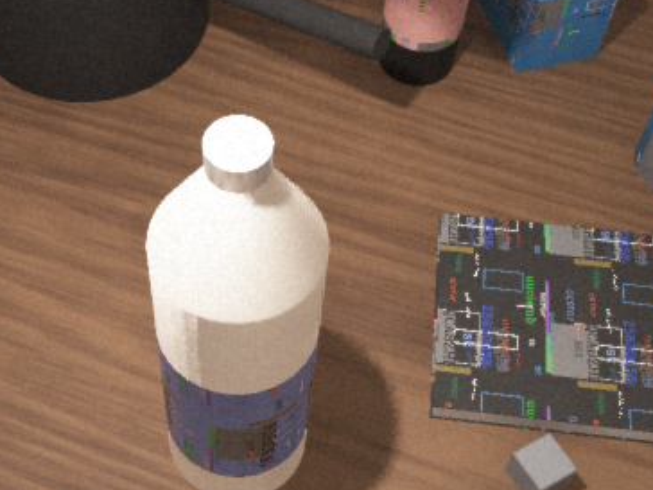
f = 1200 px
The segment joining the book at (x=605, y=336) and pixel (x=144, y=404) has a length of 12.1 inches.
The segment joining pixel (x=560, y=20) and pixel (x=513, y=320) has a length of 9.6 inches.
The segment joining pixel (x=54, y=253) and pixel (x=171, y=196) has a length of 11.6 inches.
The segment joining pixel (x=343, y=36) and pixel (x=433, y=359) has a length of 8.7 inches.
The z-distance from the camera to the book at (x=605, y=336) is 31.8 inches.
